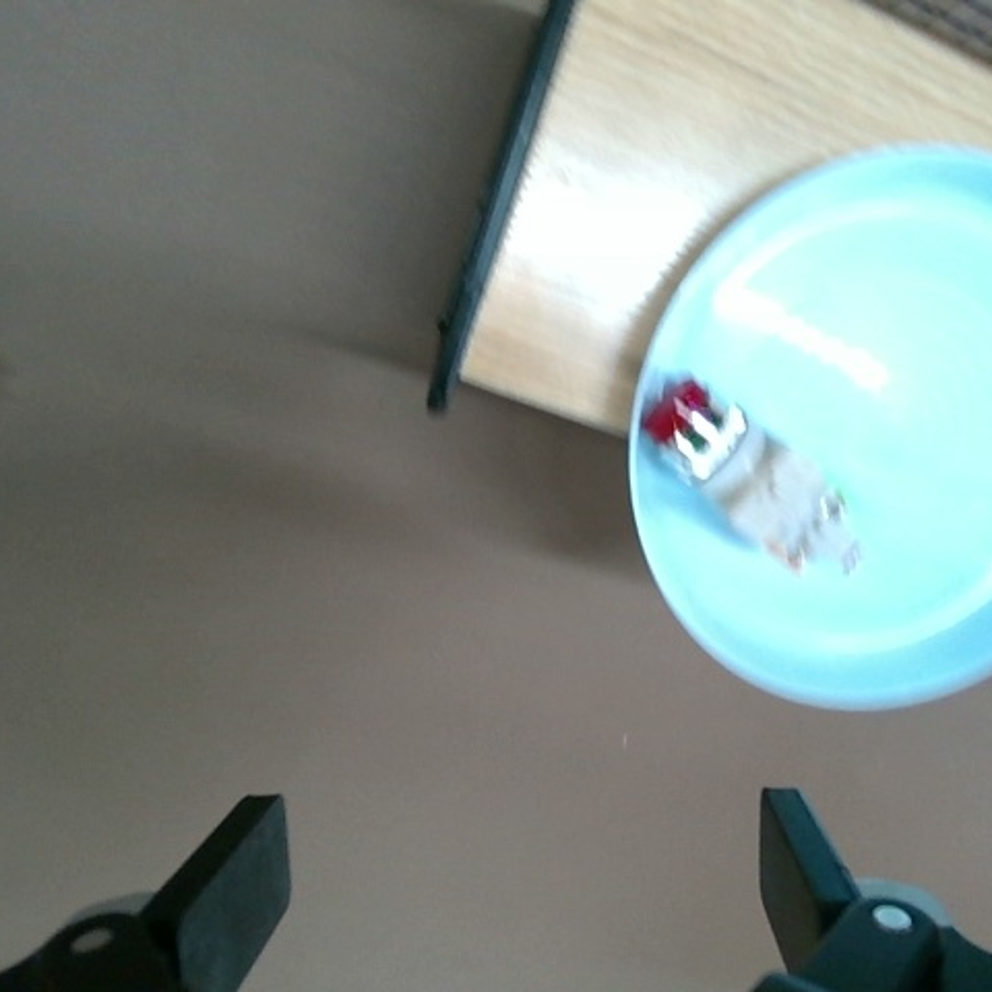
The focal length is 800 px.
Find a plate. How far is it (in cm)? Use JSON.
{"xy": [924, 315], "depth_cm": 27.0}
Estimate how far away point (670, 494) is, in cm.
26.4
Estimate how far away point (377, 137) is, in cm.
37.8
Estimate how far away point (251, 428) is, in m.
0.41
